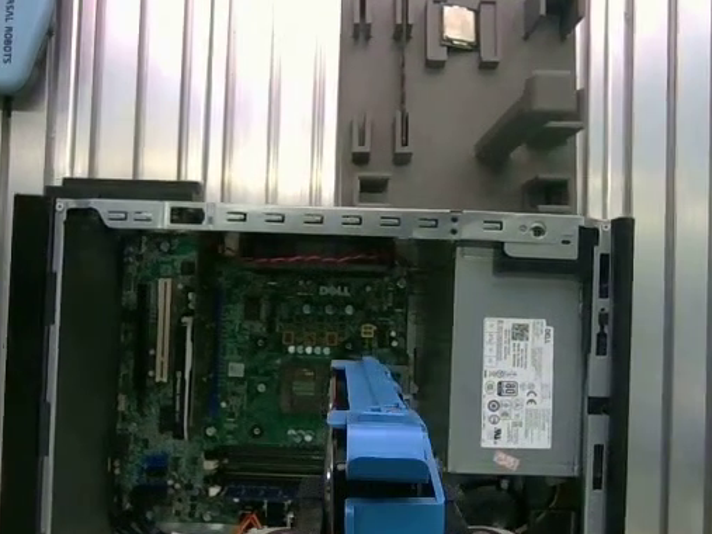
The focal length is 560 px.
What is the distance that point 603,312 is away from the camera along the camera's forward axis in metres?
0.329

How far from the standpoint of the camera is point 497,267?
0.339 metres

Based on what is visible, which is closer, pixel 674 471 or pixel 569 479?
pixel 569 479

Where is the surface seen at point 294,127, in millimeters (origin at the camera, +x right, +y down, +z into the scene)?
(-55, -124, 500)

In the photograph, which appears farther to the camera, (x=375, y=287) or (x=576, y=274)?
(x=375, y=287)

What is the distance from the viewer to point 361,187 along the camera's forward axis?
465mm

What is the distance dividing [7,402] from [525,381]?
302 mm

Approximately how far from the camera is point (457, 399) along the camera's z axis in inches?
13.13

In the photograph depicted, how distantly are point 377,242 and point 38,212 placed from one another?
0.197 m

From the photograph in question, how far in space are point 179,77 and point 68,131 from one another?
4.36 inches

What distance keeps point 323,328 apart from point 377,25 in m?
0.271

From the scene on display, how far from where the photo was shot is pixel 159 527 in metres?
0.445

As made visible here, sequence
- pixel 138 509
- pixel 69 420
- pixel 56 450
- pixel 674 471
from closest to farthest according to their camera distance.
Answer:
1. pixel 56 450
2. pixel 69 420
3. pixel 138 509
4. pixel 674 471

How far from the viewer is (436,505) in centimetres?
11.8

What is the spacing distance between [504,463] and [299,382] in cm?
19.5

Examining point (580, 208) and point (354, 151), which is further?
point (580, 208)

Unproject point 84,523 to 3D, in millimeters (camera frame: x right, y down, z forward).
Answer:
(-192, 181, 378)

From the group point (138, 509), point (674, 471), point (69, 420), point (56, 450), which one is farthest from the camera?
point (674, 471)

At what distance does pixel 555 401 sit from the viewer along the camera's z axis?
335mm

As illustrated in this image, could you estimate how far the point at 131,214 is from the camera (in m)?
0.317

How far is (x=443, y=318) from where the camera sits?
37.0cm

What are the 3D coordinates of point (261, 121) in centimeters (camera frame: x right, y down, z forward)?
(-8.4, -13.0, 50.0)

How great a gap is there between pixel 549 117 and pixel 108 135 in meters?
0.370
